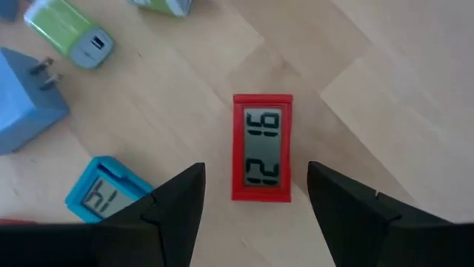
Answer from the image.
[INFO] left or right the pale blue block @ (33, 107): Left.
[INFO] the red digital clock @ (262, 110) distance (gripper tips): 4.4 cm.
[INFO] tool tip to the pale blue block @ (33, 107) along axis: 4.2 cm.
